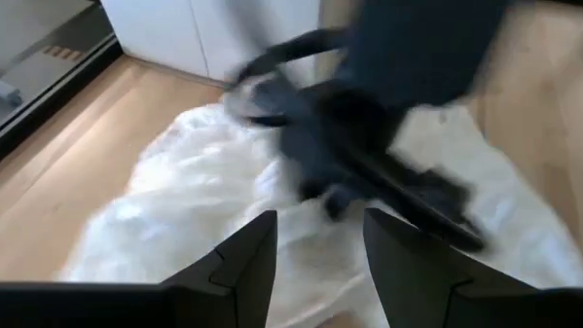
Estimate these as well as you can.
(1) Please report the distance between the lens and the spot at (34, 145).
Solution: about 0.348 metres
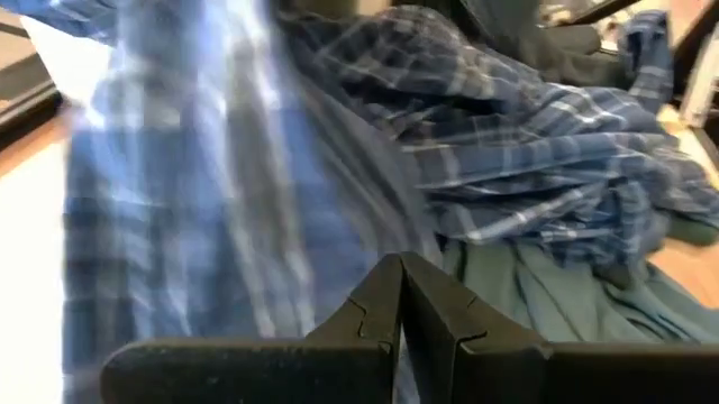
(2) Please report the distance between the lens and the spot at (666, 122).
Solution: about 0.537 metres
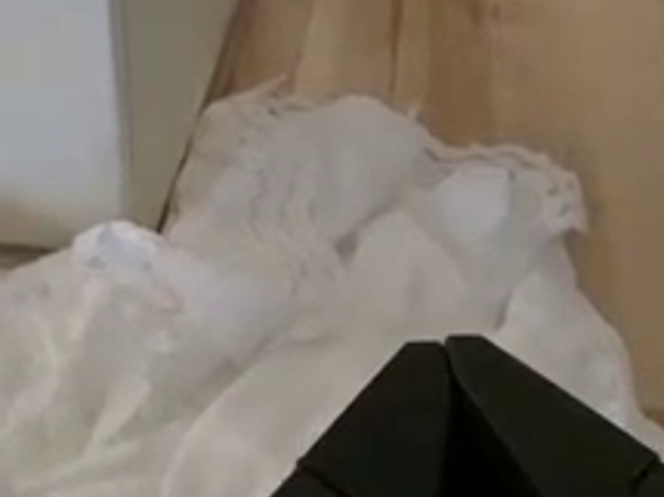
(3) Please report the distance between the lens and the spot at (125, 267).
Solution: about 0.299 metres
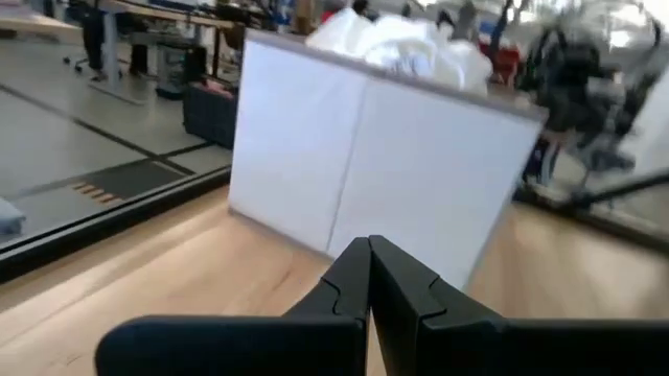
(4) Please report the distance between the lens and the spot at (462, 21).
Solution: about 3.193 metres
